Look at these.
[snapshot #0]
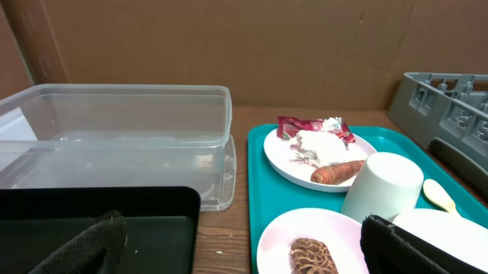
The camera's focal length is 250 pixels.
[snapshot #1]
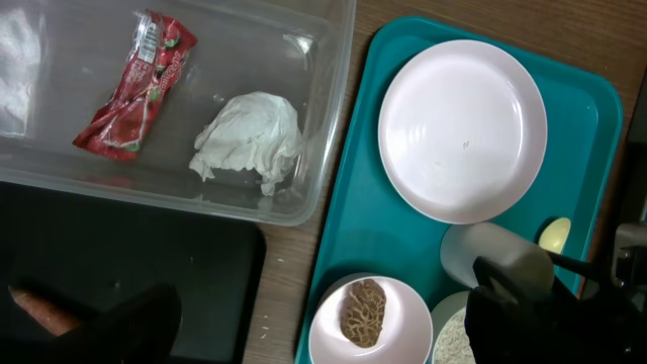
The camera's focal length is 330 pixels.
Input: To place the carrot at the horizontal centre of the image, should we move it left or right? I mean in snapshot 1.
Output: right
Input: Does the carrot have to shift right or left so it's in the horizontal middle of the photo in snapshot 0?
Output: left
